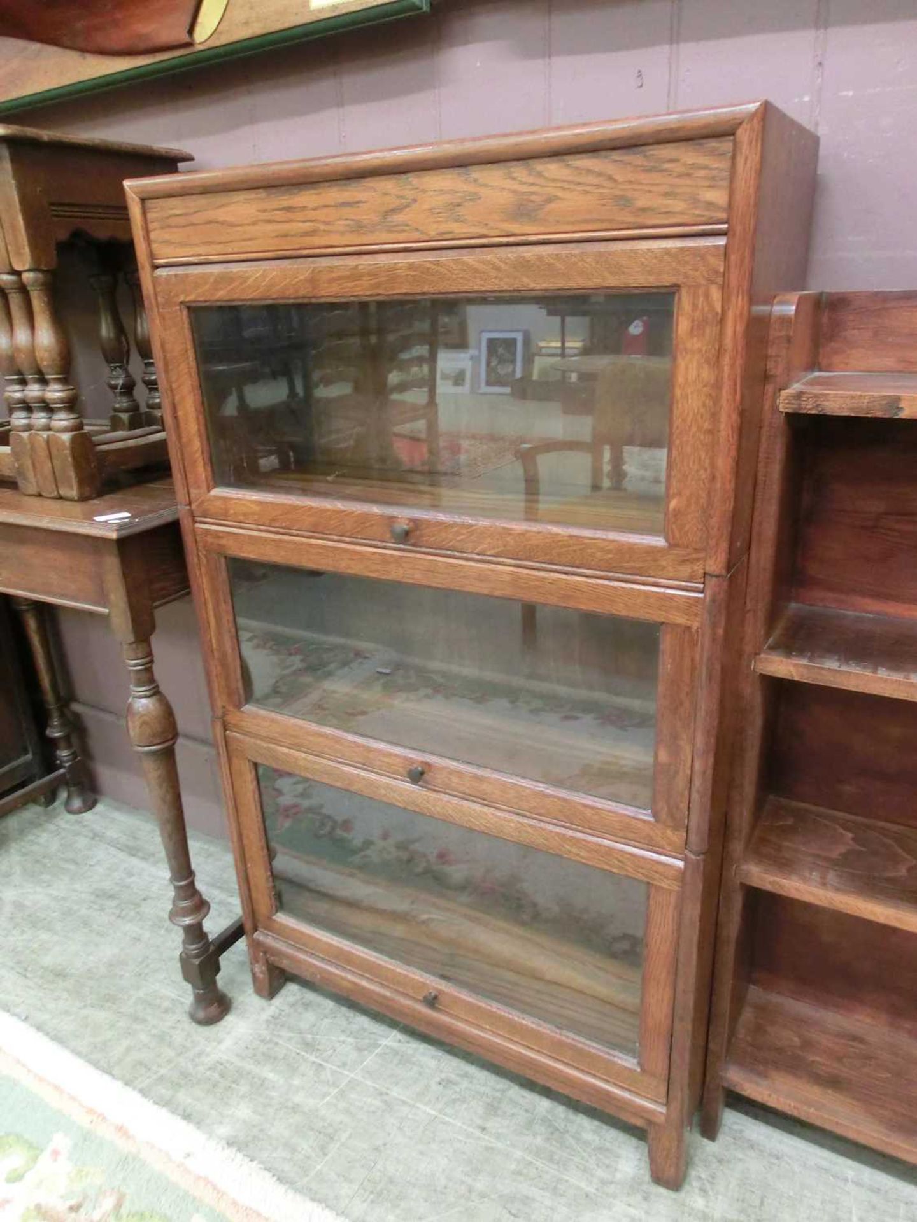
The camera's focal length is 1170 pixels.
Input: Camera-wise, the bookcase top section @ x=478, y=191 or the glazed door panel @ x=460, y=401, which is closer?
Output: Closer: the bookcase top section
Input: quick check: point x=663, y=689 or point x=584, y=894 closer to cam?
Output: Point x=663, y=689 is nearer.
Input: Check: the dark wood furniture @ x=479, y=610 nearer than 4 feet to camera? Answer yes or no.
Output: no
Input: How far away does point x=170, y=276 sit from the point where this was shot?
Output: The camera is 6.0 feet from point x=170, y=276.
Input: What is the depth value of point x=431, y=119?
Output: 6.7 feet.
